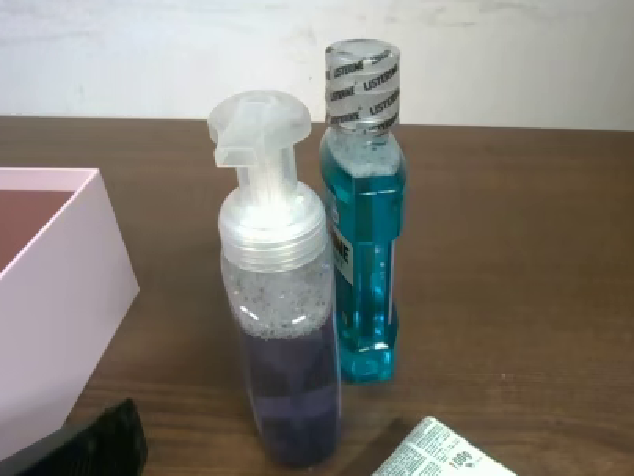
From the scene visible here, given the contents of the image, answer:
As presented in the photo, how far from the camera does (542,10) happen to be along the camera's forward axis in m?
0.51

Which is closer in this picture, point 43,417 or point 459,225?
point 43,417

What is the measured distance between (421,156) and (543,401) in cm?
31.3

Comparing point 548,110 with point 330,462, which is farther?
point 548,110

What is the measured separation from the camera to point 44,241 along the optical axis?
26.7 cm

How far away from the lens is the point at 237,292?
0.640 ft

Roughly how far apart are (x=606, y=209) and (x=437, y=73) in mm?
242

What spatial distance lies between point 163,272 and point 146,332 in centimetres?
6.0

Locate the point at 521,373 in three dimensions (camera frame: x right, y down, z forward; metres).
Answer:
(0.119, 0.079, 0.283)

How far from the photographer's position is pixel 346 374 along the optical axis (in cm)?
28.1

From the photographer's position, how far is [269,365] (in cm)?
20.5

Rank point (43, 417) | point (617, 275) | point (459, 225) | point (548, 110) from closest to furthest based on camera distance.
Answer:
1. point (43, 417)
2. point (617, 275)
3. point (459, 225)
4. point (548, 110)

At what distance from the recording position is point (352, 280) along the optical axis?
0.24m

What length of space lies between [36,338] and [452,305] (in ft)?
0.77

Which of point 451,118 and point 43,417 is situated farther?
point 451,118

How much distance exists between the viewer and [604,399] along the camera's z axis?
263 millimetres

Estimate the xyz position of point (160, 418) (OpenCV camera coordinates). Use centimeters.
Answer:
(-8.0, 9.4, 27.8)

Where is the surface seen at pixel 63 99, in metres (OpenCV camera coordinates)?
(-0.291, -0.160, 0.633)

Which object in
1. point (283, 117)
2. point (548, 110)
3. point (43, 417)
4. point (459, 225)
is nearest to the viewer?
point (283, 117)

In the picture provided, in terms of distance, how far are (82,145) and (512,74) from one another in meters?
0.47

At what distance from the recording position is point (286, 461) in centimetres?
24.5

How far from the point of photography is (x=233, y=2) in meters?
0.55

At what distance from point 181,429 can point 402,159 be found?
0.582 ft
